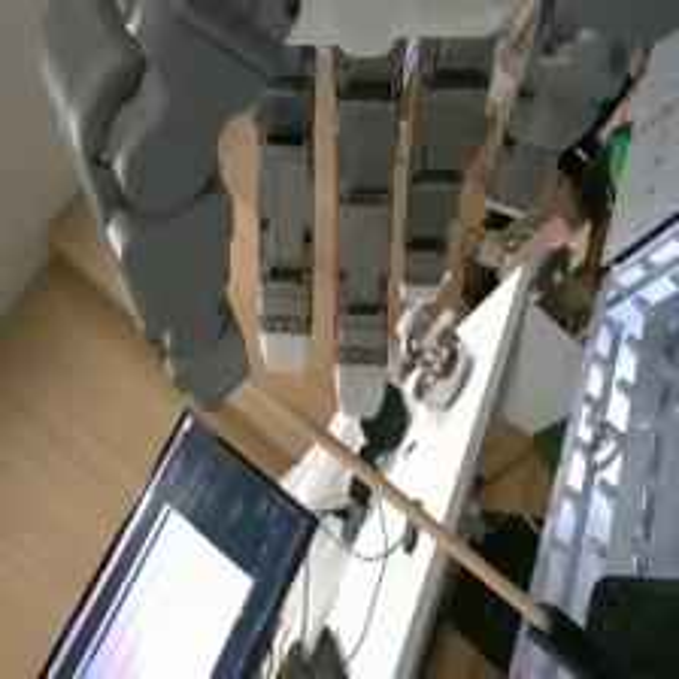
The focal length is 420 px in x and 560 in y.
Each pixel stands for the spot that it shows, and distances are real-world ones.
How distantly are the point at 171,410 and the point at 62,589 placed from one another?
85.8 cm

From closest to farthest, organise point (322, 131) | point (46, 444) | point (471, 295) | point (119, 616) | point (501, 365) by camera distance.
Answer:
1. point (501, 365)
2. point (119, 616)
3. point (46, 444)
4. point (471, 295)
5. point (322, 131)

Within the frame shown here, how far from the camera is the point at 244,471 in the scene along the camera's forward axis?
83.4 cm

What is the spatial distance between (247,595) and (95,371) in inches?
83.77

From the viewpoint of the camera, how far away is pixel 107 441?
2.377 metres

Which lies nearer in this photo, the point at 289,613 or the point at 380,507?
the point at 380,507

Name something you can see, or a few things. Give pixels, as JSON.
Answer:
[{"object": "slim tan stick", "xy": [407, 507]}]

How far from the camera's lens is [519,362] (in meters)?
0.646

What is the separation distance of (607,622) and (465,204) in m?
3.349

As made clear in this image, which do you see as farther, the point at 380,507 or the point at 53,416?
the point at 53,416

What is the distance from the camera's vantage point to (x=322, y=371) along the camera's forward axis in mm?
2538

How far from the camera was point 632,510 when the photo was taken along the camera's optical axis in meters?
0.202

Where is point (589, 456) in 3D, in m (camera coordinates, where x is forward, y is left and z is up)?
(0.244, -0.145, -0.053)

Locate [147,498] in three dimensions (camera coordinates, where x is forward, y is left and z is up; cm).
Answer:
(81.3, 38.7, -23.8)

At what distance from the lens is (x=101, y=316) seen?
253.5cm

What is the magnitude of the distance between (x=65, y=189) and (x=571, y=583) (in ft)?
9.391

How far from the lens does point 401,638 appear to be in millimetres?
480

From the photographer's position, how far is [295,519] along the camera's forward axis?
2.669ft
